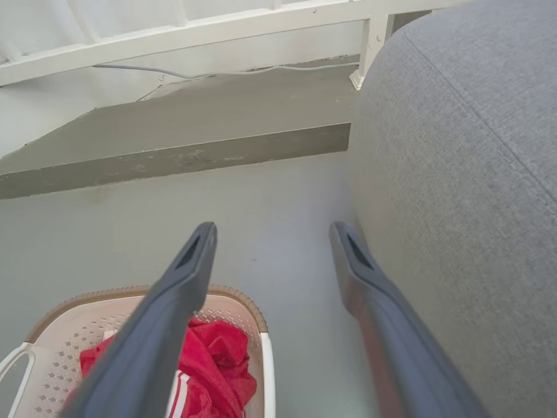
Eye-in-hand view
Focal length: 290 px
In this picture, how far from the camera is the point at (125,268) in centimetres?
50.0

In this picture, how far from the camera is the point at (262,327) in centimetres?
27.6

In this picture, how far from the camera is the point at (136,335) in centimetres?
6.2

